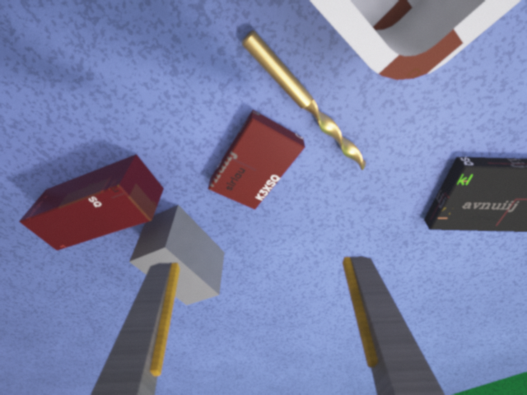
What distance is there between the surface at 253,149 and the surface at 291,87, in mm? 38
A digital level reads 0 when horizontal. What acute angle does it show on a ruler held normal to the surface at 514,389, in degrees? 0
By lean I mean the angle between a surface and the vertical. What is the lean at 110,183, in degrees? 1
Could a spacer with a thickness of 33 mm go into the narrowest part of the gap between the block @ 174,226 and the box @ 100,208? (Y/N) N
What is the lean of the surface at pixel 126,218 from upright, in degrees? 90
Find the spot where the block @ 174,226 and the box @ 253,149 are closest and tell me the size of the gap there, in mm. 33
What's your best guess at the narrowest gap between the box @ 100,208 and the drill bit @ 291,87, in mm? 90
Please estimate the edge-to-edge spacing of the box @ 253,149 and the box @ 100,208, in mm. 32
